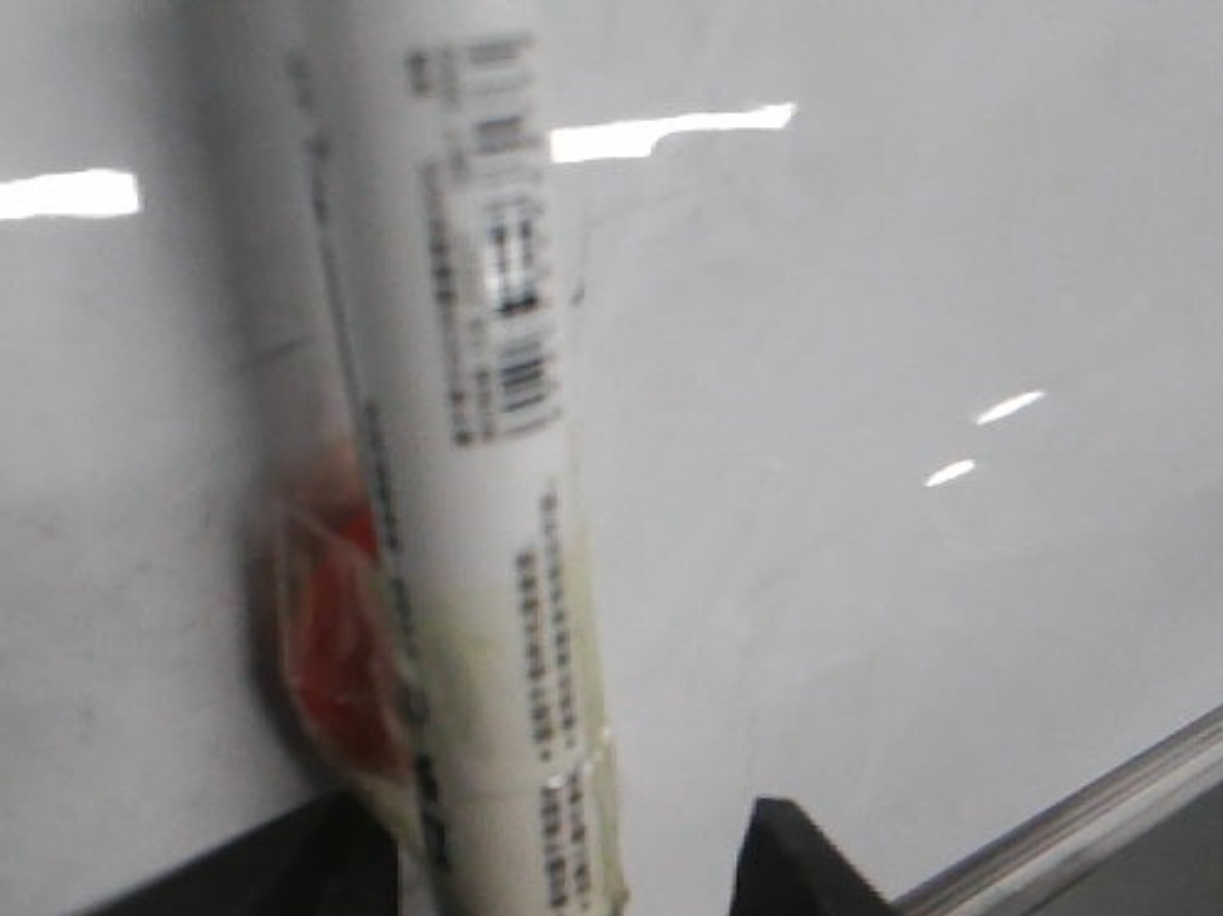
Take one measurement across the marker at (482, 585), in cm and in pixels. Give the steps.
Physical size ≈ 1.5 cm
Endpoints: (386, 595), (586, 575)
Size in the image = sqrt((586 - 386)^2 + (595 - 575)^2) = 201 px
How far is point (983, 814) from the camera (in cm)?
20.4
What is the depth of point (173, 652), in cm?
10.3
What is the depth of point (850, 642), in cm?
16.1
